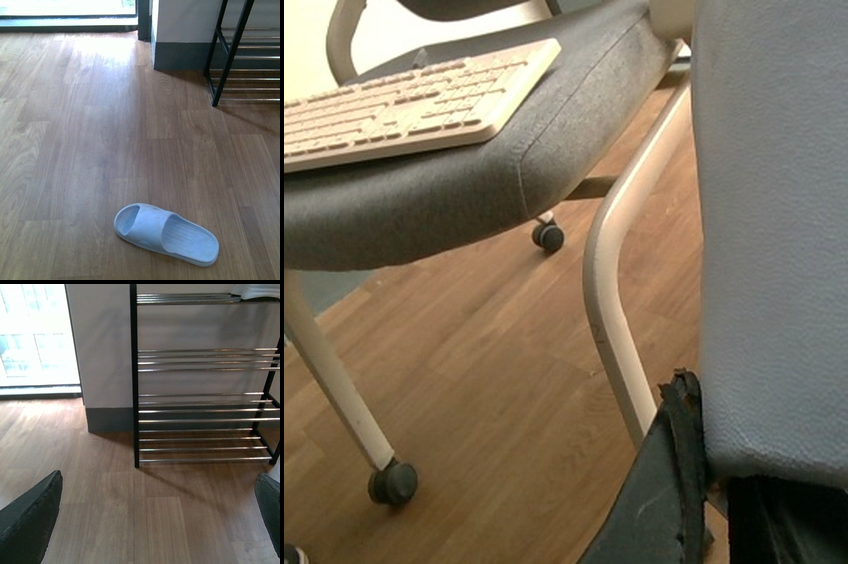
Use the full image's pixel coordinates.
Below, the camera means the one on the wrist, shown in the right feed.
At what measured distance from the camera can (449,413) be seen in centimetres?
104.7

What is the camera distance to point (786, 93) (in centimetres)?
7.2

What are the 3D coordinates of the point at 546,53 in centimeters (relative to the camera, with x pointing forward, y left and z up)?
(51.6, 1.6, 19.0)

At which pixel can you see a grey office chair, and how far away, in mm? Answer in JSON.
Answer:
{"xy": [452, 175], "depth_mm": 458}

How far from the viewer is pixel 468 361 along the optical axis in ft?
3.74

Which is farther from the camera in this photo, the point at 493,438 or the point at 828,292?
the point at 493,438

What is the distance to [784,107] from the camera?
72 mm

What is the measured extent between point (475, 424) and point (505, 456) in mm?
106

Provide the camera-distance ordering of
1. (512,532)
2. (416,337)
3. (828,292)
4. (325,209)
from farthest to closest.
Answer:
(416,337), (512,532), (325,209), (828,292)

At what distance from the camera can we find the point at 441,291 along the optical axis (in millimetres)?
1400

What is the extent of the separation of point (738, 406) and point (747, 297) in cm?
1.3

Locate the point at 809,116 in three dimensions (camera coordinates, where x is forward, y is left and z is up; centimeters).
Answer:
(6.9, -2.8, 1.9)

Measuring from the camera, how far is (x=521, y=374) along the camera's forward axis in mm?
1039

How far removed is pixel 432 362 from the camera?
1.19m

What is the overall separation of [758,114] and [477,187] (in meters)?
0.39

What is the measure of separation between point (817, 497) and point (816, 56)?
0.05 metres

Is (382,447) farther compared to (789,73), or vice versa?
(382,447)

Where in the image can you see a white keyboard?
(373,116)

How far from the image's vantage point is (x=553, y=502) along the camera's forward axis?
79.6 cm
